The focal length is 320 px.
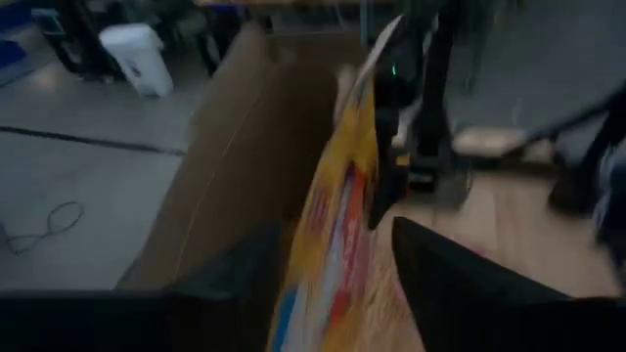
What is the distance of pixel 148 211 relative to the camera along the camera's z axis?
211.7cm

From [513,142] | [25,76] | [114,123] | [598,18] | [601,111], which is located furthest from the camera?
[25,76]

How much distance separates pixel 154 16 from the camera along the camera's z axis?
11.312 feet

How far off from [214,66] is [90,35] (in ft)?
4.722

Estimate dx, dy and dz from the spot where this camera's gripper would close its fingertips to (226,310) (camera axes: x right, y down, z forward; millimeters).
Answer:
(-25, 4, -55)

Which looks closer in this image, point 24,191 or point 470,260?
point 470,260

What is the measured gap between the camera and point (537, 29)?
3.444m

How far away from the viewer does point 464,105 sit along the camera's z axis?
2.574m

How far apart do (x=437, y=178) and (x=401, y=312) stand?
1.164 feet

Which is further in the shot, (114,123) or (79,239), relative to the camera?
(114,123)

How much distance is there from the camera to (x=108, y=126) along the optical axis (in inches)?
118.51

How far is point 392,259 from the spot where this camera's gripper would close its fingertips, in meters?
0.601

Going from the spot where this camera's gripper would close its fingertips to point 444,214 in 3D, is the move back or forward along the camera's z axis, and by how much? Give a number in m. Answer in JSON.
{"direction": "forward", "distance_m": 0.640}

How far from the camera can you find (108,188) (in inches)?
92.41

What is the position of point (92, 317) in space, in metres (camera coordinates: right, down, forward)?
(-0.024, 0.015, 0.034)

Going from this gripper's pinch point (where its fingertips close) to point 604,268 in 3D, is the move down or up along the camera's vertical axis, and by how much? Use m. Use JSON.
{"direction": "down", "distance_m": 0.157}

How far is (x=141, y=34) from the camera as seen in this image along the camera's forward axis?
291.7 centimetres

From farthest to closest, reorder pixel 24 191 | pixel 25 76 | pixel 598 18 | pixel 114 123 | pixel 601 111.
pixel 25 76 → pixel 598 18 → pixel 114 123 → pixel 24 191 → pixel 601 111

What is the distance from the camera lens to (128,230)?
2019 millimetres

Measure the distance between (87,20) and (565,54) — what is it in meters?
4.745

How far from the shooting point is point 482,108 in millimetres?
2510

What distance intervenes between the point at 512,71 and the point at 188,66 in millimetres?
3492

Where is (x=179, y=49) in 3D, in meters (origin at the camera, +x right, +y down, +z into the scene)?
(-1.818, -1.736, 4.217)

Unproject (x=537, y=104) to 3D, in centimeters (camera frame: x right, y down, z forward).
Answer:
(175.2, -58.9, 247.0)

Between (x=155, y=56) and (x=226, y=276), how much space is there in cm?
363.6

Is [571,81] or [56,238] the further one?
[571,81]

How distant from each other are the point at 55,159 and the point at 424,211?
10.396ft
